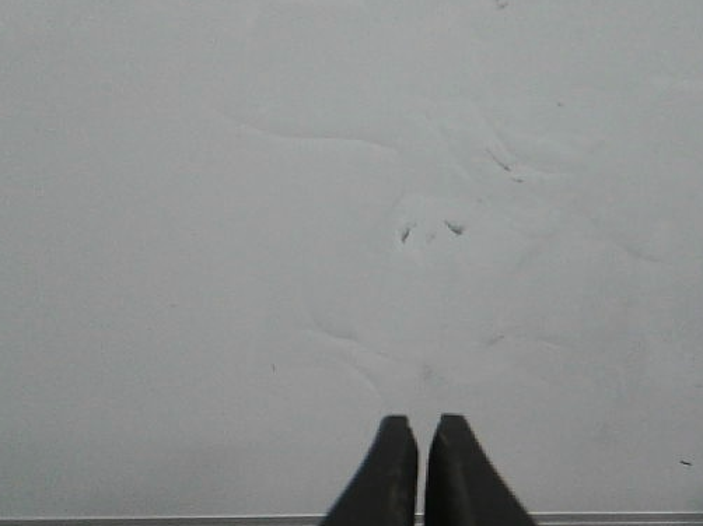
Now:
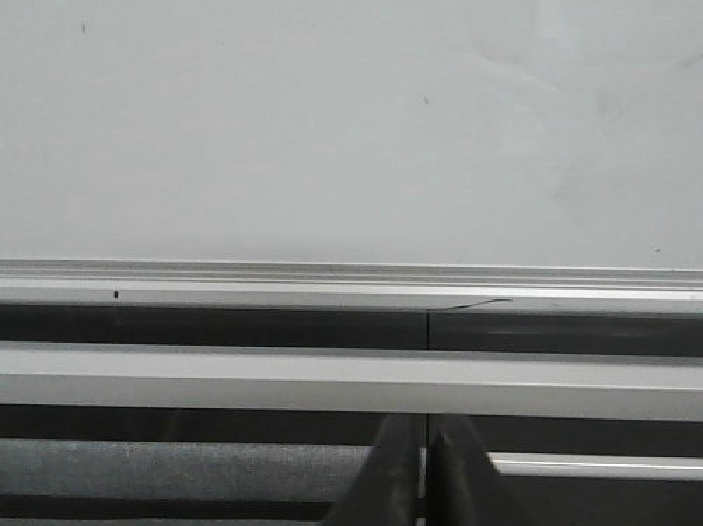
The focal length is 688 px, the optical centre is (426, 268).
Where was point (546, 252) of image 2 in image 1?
hidden
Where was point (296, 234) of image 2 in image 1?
[138, 488]
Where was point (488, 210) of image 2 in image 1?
[328, 462]
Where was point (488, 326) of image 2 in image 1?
out of view
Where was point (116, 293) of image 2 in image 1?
out of view
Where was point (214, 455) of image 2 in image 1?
out of view
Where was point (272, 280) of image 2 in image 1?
out of view
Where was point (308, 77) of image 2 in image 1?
[165, 346]
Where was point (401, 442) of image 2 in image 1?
on the gripper
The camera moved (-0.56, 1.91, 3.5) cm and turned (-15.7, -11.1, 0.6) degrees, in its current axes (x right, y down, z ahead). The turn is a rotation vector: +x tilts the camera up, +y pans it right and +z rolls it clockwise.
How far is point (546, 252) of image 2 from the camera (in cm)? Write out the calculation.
Same point in image 1: hidden, so can't triangulate
Depth ≈ 24.3 cm
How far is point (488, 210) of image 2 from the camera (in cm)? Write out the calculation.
Same point in image 1: (328, 462)
Lens distortion: small
Corrected for the turn = (328, 462) rotated by (15.7, 11.1, -0.6) degrees = (465, 268)
Shift in y = 268 - 210 = 58 px
Pixels from centre = 268 - 268 = 0 px
Depth = (focal length × move down - pixels from centre × move ahead) / shift = (688 × 1.91 - 0 × 3.5) / 58 = (1314.08 - 0) / 58 = 1314.08 / 58 = 22.7 cm
